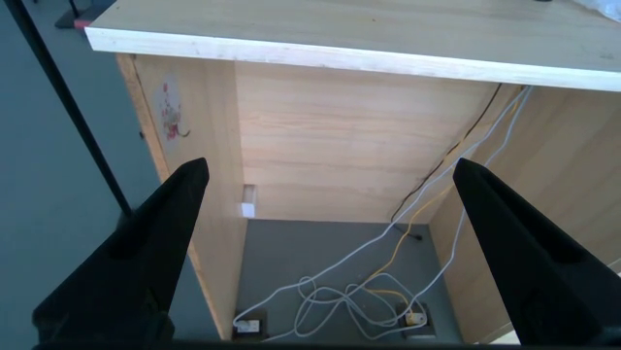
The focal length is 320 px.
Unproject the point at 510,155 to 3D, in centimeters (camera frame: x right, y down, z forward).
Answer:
(53.3, -7.5, 86.3)

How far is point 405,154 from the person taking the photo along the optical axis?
1.01 metres

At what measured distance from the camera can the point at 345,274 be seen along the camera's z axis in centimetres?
113.3

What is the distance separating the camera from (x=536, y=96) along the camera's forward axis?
0.78 m

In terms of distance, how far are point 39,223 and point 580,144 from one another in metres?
1.58

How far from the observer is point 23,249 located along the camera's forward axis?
106.7 cm

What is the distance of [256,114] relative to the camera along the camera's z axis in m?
0.88

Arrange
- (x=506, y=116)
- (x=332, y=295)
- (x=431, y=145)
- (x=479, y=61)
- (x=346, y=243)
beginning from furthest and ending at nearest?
(x=346, y=243) → (x=332, y=295) → (x=431, y=145) → (x=506, y=116) → (x=479, y=61)

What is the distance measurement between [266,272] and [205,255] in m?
0.56

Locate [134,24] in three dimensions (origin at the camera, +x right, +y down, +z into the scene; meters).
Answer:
(-0.133, -0.119, 0.242)

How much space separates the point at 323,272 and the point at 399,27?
956 millimetres

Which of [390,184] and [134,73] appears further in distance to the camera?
[390,184]

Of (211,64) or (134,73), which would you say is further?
(211,64)

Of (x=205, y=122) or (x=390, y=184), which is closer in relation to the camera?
(x=205, y=122)

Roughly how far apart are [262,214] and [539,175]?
85.5 cm

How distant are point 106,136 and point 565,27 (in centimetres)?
150.0

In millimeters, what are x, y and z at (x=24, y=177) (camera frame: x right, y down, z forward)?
(-1081, -24, 1222)

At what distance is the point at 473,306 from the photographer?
1000 millimetres

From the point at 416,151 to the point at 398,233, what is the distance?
1.248 feet

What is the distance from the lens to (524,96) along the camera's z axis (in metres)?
0.81

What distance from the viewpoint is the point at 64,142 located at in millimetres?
1324

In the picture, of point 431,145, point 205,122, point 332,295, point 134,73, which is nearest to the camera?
point 134,73

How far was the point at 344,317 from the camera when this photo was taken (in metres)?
1.05
